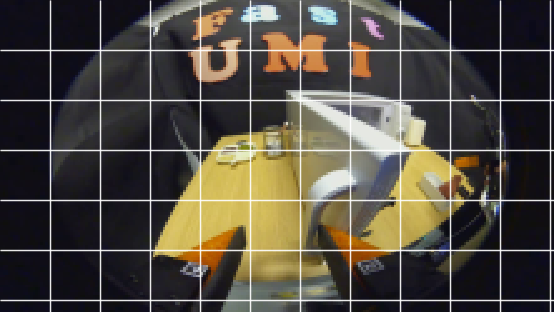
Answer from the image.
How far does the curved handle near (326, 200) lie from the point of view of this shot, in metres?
0.105
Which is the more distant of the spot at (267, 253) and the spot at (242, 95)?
spot at (242, 95)
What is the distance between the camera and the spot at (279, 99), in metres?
0.836
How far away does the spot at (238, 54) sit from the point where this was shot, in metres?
0.654
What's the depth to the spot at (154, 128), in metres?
0.624
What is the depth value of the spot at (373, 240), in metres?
0.225
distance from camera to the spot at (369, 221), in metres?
0.110
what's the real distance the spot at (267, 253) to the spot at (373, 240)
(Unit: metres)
0.223
